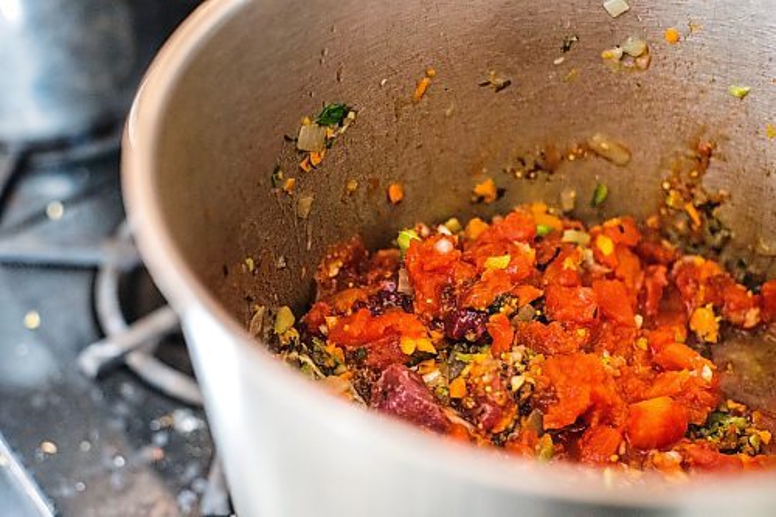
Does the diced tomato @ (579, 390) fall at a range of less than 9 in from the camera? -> nope
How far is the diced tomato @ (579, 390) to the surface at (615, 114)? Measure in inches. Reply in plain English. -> 3.7 in
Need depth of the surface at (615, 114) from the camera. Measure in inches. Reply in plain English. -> The surface at (615, 114) sits about 17.1 in away.
